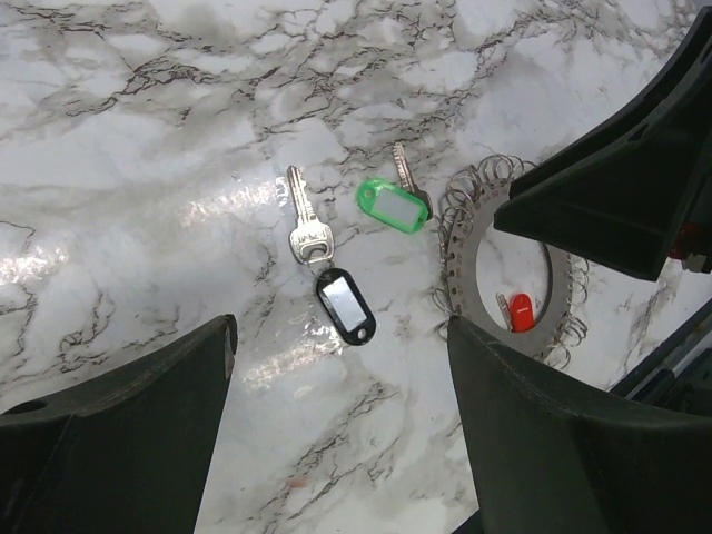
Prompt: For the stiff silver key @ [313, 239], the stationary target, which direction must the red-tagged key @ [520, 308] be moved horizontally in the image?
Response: Left.

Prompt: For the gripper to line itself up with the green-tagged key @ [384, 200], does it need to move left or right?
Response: Right.

